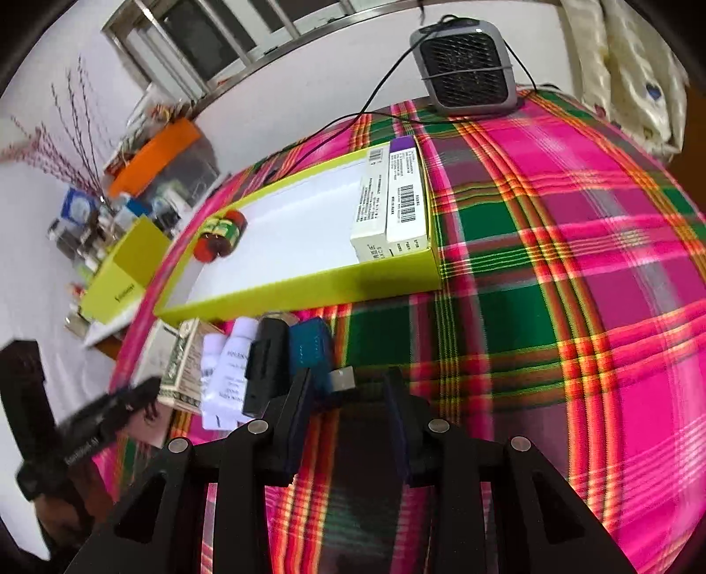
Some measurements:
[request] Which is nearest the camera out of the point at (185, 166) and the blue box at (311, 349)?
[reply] blue box at (311, 349)
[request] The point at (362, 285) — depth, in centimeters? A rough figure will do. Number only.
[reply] 16
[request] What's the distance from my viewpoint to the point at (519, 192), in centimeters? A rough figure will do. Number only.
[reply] 16
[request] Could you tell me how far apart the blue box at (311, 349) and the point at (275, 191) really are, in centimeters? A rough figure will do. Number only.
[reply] 20
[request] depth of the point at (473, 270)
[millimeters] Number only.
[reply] 147
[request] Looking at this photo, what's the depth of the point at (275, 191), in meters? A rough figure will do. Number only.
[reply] 0.27
